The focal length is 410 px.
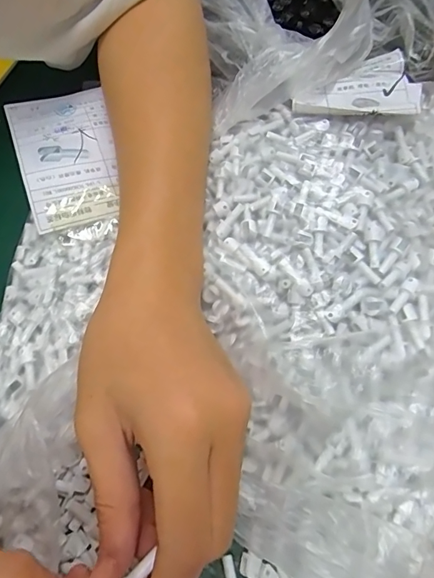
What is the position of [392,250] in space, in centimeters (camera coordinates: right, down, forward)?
(9.7, -2.3, 22.9)

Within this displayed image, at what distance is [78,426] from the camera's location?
179mm

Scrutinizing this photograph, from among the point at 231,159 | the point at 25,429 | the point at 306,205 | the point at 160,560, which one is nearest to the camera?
the point at 160,560

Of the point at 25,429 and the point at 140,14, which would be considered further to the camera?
the point at 140,14

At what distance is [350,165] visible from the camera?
23.7 cm

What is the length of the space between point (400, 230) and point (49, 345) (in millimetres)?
208

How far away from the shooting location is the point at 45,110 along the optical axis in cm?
26.6

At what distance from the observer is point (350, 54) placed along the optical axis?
0.255m

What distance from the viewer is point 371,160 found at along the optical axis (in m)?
0.243

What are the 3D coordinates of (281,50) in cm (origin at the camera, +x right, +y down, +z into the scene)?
(4.4, -16.2, 25.8)

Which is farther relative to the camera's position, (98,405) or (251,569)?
(251,569)

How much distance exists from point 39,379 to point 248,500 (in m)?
0.126

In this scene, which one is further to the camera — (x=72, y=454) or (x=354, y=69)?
(x=354, y=69)

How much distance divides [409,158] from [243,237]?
114 millimetres

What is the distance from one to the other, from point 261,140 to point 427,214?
0.109 meters

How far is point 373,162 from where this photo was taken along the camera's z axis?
24.2cm

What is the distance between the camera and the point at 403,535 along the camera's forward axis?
201mm

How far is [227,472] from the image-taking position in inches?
6.43

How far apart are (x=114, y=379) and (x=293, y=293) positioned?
106 mm

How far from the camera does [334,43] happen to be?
0.237m

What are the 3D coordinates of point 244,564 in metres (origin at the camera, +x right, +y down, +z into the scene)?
(0.013, 0.129, 0.220)

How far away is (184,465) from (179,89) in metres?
0.203

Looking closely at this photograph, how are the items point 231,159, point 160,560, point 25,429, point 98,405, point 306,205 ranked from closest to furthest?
point 160,560
point 98,405
point 25,429
point 306,205
point 231,159
